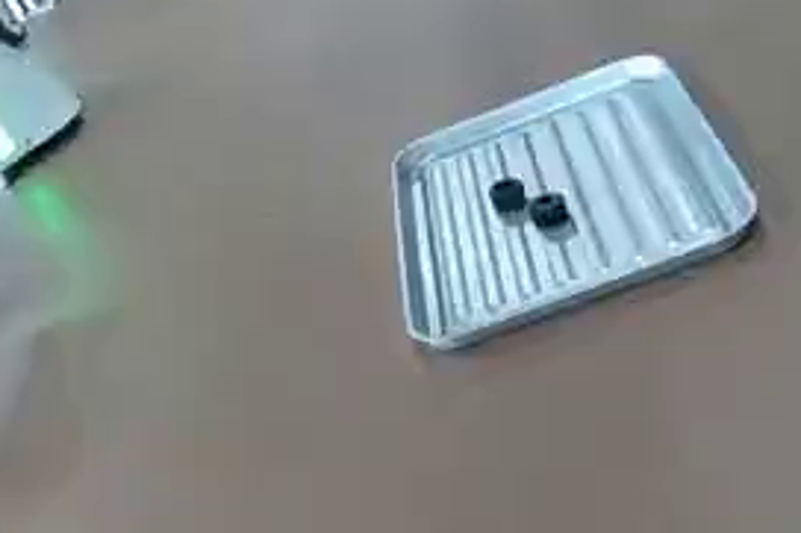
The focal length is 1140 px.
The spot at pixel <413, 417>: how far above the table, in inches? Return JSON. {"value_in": 0}
